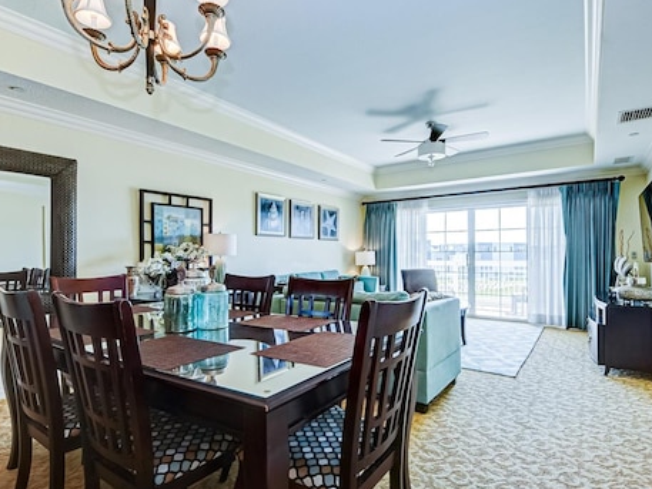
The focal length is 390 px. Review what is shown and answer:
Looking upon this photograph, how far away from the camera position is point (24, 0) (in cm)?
240

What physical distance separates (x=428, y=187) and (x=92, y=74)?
5157 mm

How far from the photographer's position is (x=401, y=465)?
1509 millimetres

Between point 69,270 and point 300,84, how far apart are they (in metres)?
2.61

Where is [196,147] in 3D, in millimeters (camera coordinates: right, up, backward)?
(-1473, 1093, -4397)

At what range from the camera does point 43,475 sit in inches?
77.3

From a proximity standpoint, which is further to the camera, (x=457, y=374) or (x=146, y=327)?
(x=457, y=374)

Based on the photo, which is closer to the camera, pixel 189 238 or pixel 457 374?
pixel 457 374

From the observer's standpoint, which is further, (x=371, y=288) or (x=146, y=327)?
(x=371, y=288)

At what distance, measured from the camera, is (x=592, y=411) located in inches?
111

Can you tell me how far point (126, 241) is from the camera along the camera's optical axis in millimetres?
3832

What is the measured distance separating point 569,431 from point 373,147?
416 cm

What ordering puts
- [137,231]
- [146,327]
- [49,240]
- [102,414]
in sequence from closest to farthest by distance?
[102,414]
[146,327]
[49,240]
[137,231]

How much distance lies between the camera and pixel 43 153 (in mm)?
3231

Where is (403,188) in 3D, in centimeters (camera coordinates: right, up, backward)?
(134, 97, -687)

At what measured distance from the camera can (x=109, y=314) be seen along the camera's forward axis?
1.12 meters

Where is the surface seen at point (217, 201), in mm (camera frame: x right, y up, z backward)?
(-1356, 529, -4833)

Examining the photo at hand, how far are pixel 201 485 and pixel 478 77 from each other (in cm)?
368

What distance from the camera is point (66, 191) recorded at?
10.9 feet

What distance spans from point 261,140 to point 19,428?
360 cm

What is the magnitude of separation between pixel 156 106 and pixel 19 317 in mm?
2551

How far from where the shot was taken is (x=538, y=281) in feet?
20.4

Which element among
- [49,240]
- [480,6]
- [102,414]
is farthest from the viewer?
[49,240]
